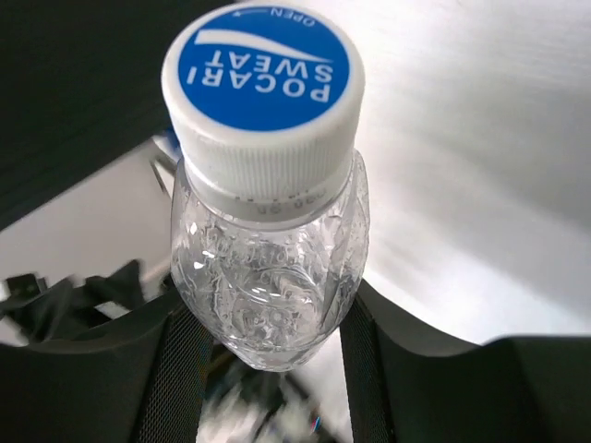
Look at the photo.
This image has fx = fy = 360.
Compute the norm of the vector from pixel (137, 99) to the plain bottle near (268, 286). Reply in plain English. Estimated: 20.2cm.
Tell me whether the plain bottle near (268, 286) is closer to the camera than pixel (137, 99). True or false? true
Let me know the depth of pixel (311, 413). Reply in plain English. That's 87.5cm.
